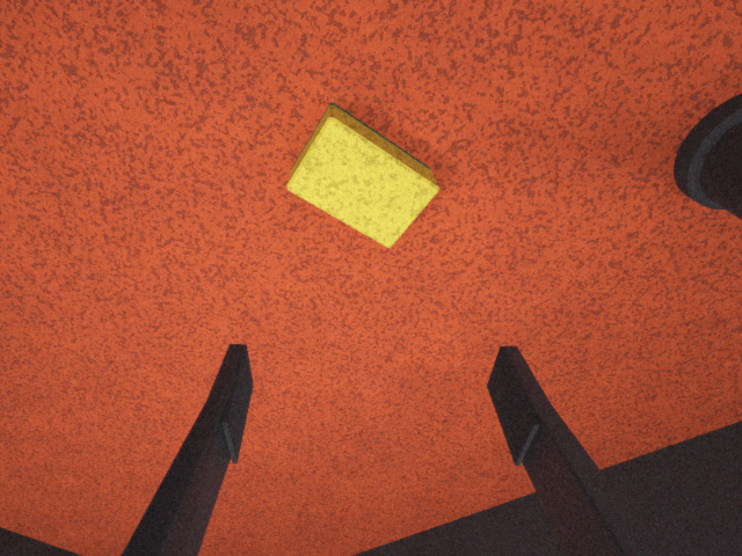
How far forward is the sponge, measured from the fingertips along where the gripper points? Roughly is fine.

189 mm

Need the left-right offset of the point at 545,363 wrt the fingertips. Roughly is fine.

Right: 224 mm

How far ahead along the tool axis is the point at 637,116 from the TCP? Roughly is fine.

227 mm

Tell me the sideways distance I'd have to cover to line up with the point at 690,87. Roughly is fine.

Right: 243 mm

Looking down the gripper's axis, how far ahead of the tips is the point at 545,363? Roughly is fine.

227 mm

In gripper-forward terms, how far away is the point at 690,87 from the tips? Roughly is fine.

227 mm

